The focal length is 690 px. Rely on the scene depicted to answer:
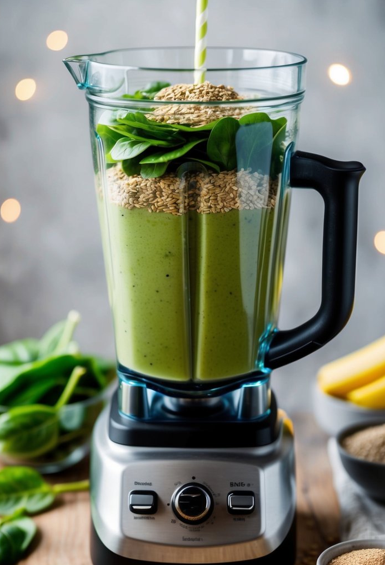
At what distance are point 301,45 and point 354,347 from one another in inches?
19.6

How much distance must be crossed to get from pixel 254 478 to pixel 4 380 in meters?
0.42

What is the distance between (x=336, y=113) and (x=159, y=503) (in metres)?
0.65

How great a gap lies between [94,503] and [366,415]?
445mm

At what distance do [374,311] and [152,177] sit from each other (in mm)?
615

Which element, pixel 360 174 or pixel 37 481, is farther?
pixel 37 481

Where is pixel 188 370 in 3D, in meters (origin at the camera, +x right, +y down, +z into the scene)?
(0.00, 0.09, 0.73)

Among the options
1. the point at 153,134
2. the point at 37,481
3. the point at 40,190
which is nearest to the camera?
the point at 153,134

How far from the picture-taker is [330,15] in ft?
3.33

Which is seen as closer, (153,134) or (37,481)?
(153,134)

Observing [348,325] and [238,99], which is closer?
[238,99]

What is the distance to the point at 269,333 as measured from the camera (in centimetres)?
77

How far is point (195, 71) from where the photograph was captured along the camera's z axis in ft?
2.12

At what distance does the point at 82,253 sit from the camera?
1142mm

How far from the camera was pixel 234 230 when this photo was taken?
0.67m

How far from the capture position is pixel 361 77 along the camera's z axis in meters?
1.04

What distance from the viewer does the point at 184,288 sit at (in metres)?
0.70

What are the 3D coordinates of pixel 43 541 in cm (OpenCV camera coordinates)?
(-18, 32, 85)

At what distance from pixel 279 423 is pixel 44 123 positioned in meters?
0.60

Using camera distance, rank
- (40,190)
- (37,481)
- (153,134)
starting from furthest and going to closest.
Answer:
(40,190) > (37,481) > (153,134)

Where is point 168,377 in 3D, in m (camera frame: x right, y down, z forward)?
(-0.03, 0.10, 0.74)

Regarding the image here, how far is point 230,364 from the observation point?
2.40 ft

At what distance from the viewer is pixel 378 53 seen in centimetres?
103
